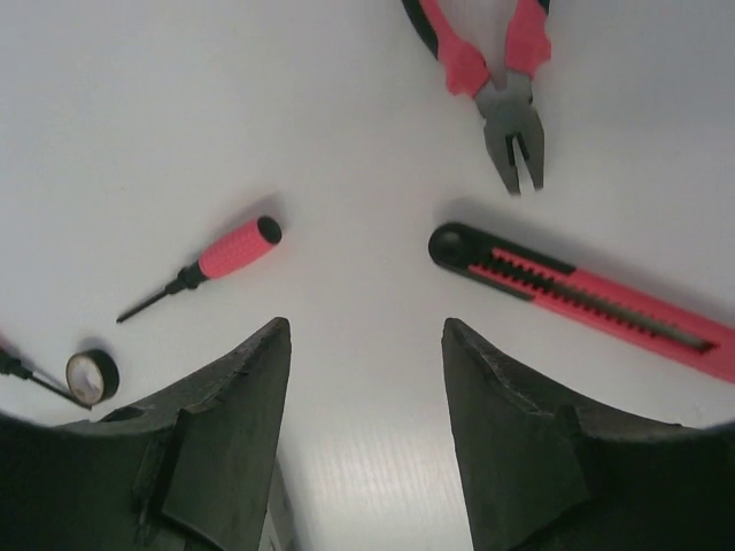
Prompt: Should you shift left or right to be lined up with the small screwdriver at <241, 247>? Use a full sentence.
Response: Compared with the jaws, the small screwdriver at <241, 247> is off to the left.

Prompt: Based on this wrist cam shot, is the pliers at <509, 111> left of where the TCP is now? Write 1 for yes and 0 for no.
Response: 0

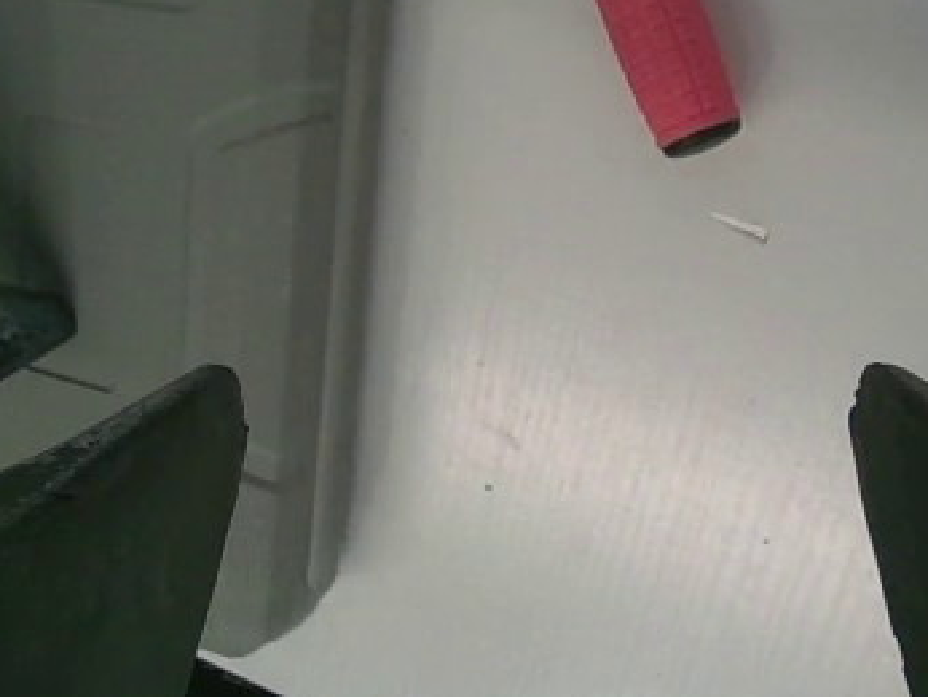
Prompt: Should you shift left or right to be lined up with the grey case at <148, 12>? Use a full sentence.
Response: Compared with the jaws, the grey case at <148, 12> is off to the left.

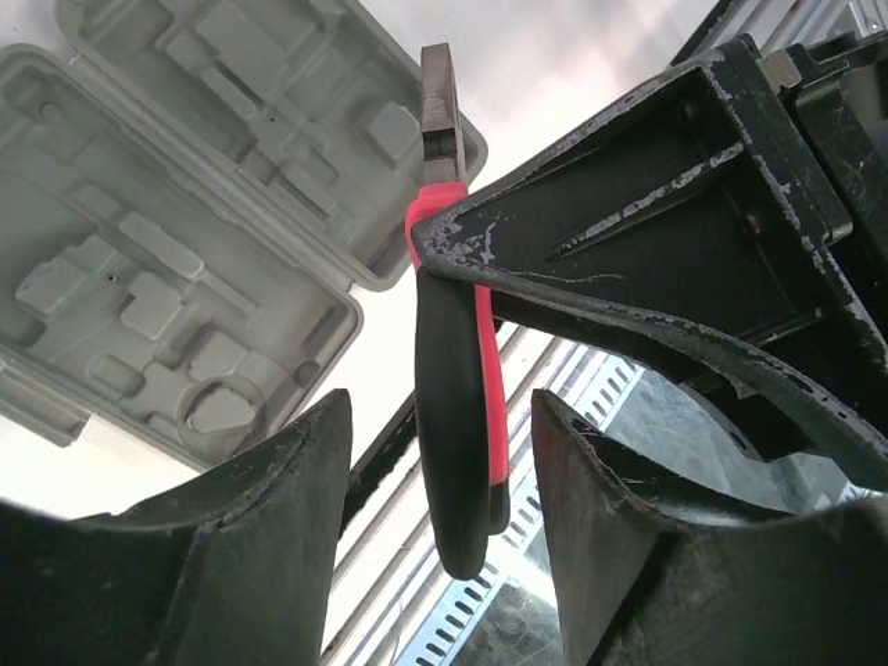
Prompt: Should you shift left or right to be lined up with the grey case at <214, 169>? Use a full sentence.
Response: Compared with the jaws, the grey case at <214, 169> is off to the left.

